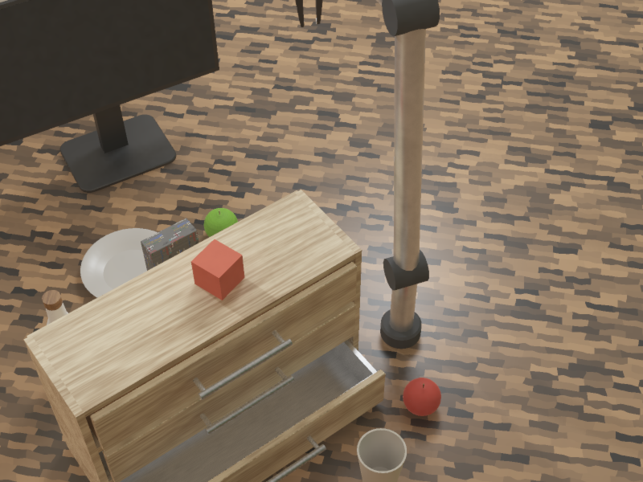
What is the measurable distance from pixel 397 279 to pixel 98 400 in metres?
0.550

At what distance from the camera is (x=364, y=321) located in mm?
1885

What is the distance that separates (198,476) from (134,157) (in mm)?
787

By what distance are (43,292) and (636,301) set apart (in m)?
1.142

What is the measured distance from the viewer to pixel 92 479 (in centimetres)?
162.6

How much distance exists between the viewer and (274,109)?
7.456ft

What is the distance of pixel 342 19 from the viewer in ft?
8.156

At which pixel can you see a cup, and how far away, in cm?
(381, 455), 166.4 cm

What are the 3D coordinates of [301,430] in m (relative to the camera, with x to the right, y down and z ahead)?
(-0.032, 0.310, 1.631)

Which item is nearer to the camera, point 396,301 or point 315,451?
point 315,451

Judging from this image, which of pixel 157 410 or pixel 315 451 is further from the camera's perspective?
pixel 315 451

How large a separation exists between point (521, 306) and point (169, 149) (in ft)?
2.711

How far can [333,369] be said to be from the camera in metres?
1.798

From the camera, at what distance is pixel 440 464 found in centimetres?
169.1

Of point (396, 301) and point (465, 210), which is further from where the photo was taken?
point (465, 210)

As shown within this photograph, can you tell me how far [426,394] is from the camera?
1.712 m

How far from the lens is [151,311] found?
150.6cm

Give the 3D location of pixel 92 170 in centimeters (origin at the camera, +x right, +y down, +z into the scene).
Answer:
(-48.9, -15.0, 213.7)
